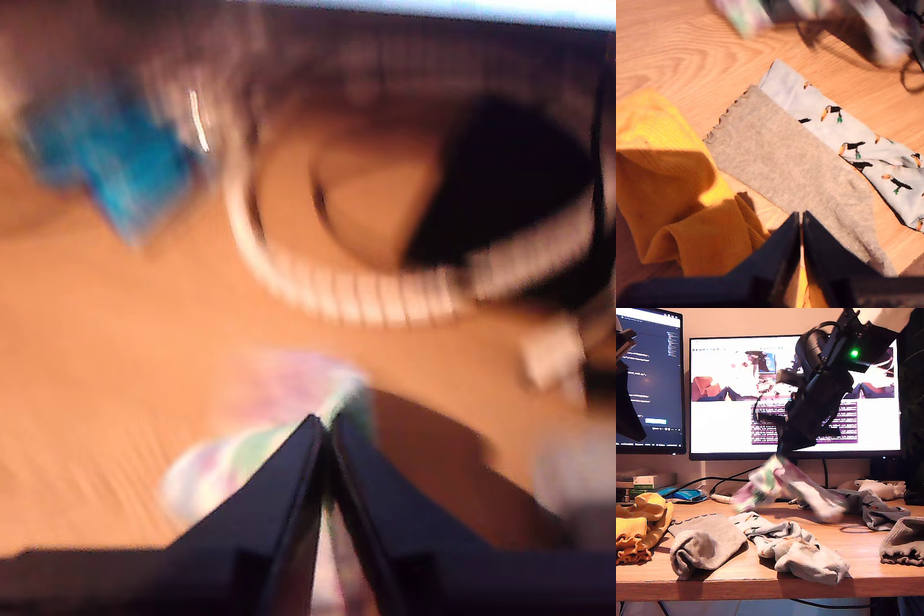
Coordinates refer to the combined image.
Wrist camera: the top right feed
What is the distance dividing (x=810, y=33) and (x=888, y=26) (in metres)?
0.094

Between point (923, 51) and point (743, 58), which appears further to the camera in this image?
point (923, 51)

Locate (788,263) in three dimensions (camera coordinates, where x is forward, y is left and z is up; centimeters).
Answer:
(9.4, -0.6, -3.6)

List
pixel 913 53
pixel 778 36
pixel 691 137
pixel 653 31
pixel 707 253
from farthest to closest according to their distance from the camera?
pixel 913 53 > pixel 778 36 > pixel 653 31 > pixel 691 137 > pixel 707 253

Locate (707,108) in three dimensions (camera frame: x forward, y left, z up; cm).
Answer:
(28.2, 5.9, 4.4)

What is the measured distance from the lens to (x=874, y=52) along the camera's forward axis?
36.3cm

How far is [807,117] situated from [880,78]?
0.418 feet

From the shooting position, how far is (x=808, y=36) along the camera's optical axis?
343 millimetres

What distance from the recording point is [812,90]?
299 millimetres

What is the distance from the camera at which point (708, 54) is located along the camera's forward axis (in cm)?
30.1

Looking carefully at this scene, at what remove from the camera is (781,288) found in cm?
8.4

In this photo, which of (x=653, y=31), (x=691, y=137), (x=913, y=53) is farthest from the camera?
(x=913, y=53)

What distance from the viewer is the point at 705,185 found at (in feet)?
0.761

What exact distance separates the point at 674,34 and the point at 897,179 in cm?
27.1

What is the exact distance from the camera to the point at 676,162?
0.230 m

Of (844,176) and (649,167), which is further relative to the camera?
(844,176)

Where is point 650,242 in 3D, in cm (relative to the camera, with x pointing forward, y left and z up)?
(21.1, 8.3, -6.3)

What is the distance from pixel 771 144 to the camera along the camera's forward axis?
0.271 meters

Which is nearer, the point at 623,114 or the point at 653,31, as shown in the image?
the point at 623,114

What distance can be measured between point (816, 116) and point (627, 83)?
0.177 m

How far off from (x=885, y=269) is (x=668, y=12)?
33.3 centimetres

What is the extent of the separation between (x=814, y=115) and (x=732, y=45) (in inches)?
4.47

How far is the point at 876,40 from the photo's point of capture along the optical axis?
337 millimetres
